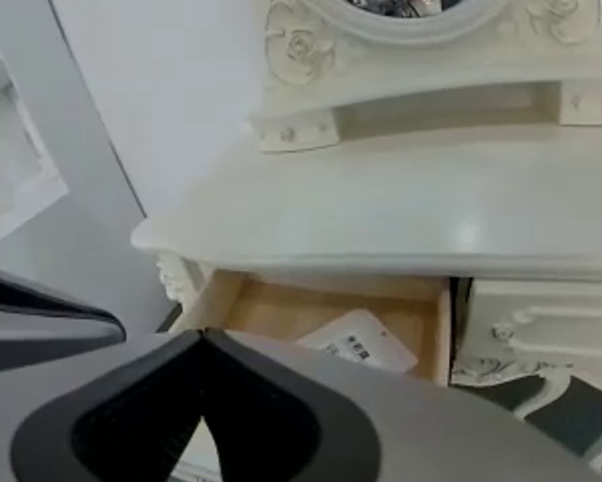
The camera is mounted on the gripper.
Distance, pixel x=308, y=3 to the open drawer at x=277, y=306?
They're about 549 mm apart.
Compute the depth of the open drawer at x=277, y=306 in camera coordinates.
Around 475 mm.
Compute the norm of the vector from pixel x=279, y=314 to pixel x=127, y=121.
Roughly 834 mm in a straight line.
What's farther from the viewpoint: pixel x=420, y=356 or pixel x=27, y=252?
Pixel x=27, y=252 is deeper.
